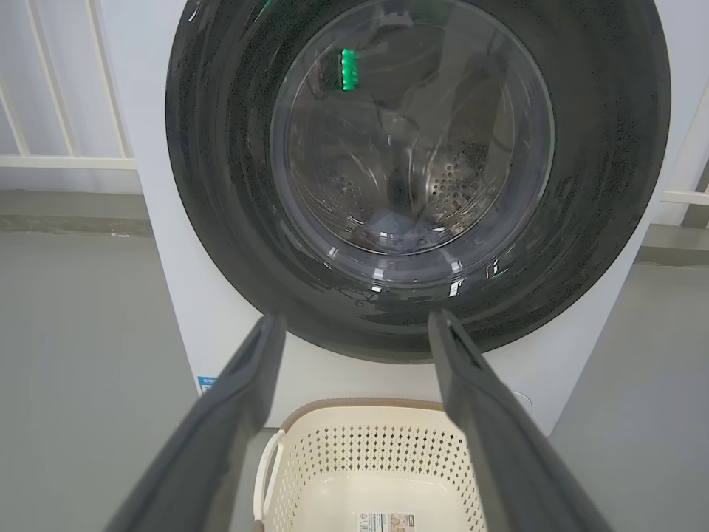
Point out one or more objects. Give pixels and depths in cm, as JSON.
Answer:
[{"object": "washing machine door", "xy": [227, 185], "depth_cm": 35.7}]

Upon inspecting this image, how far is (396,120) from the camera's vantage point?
1.171ft

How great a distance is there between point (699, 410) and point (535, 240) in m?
0.60

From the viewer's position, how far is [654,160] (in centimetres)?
30.0

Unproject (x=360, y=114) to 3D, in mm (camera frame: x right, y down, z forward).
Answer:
(6, -152, 356)

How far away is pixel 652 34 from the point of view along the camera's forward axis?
0.26 m

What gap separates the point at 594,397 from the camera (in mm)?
659

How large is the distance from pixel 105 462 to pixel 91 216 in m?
0.84

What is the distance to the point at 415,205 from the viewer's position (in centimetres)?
40.5

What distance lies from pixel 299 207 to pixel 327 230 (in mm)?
42

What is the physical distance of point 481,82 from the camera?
0.33 meters

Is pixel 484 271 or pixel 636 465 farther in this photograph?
pixel 636 465

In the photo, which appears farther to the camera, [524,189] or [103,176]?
[103,176]

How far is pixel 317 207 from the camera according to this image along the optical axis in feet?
1.34

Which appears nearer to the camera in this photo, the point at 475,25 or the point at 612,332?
the point at 475,25

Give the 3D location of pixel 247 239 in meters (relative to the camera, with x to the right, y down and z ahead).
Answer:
(-0.115, -0.028, 0.384)

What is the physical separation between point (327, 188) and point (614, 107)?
0.920ft

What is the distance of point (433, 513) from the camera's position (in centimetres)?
48.5
